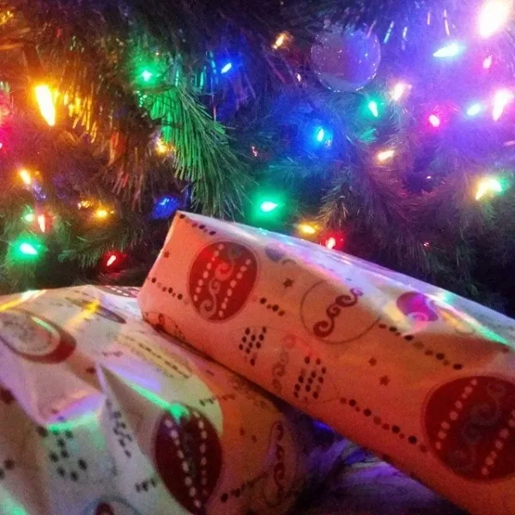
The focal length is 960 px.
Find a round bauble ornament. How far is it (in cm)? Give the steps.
Position in the image: (346, 58)
Opposite edges: (312, 64), (380, 52)
Apparent size = √((380 − 312)² + (64 − 52)²) = 69 px
Real size ≈ 6.5 cm
Distance = focal length × real size / apparent size = 960 × 6.5 / 69 = 90.4 cm
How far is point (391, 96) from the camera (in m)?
1.089
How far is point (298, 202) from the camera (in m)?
1.150
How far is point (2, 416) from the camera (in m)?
0.582
